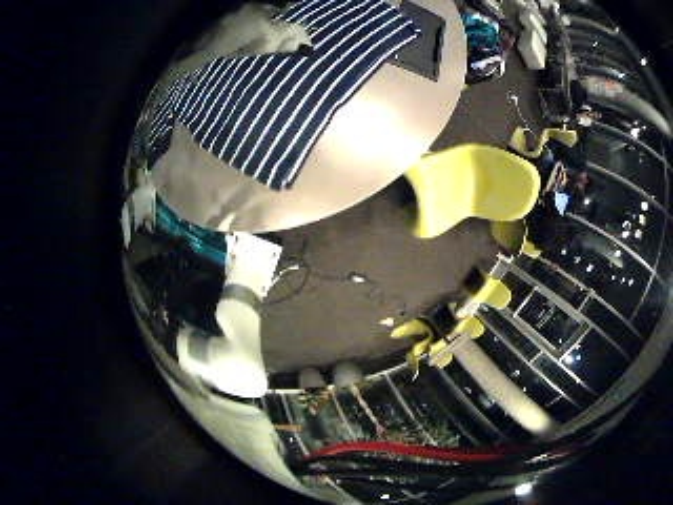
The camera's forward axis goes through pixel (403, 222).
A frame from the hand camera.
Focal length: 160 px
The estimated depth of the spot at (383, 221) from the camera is 1.30 m.
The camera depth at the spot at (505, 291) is 2.25 m.
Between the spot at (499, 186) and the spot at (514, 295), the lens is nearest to the spot at (499, 186).
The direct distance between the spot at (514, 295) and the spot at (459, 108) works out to 5.73 m.
